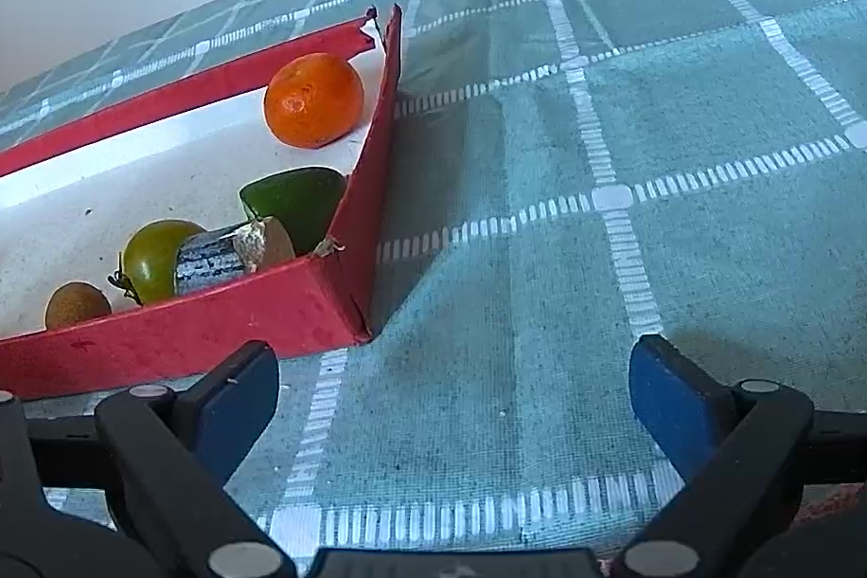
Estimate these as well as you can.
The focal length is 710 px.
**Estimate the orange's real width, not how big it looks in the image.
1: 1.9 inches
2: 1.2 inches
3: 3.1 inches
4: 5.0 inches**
1

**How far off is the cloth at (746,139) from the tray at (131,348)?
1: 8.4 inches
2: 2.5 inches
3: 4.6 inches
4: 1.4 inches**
1

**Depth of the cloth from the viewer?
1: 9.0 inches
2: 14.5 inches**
1

